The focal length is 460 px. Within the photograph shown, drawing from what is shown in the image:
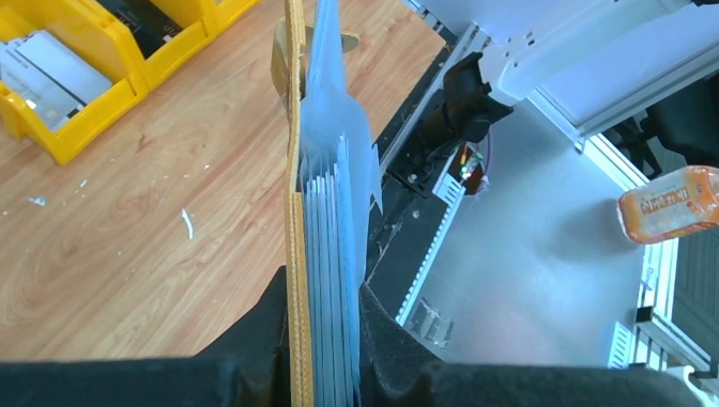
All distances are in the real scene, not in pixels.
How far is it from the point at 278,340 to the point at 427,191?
1.892ft

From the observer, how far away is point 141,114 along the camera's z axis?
492 millimetres

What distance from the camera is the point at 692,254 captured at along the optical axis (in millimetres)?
2767

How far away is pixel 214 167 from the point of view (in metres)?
0.51

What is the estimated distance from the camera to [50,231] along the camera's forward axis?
406mm

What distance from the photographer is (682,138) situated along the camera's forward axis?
2.12m

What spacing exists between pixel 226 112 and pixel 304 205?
48.7cm

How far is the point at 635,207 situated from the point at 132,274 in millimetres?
822

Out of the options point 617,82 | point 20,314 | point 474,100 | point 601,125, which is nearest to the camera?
point 20,314

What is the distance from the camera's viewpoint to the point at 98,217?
432mm

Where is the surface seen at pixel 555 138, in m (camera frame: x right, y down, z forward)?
(0.358, -0.119, 0.875)

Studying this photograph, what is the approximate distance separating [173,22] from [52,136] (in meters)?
0.22

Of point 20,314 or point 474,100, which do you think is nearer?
point 20,314

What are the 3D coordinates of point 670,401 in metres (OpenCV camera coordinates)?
(0.022, 0.014, 0.034)

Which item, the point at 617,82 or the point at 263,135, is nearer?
the point at 263,135

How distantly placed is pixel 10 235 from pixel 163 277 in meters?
0.14

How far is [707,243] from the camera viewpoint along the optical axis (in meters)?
2.90

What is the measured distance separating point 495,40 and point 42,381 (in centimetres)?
95.2

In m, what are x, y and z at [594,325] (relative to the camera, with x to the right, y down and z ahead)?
(0.366, 0.191, 0.734)

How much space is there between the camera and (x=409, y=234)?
0.61 metres

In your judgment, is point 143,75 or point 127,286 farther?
point 143,75

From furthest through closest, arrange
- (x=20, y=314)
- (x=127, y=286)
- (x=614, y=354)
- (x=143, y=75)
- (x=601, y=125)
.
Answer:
(x=601, y=125) → (x=614, y=354) → (x=143, y=75) → (x=127, y=286) → (x=20, y=314)

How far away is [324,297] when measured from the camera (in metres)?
0.09
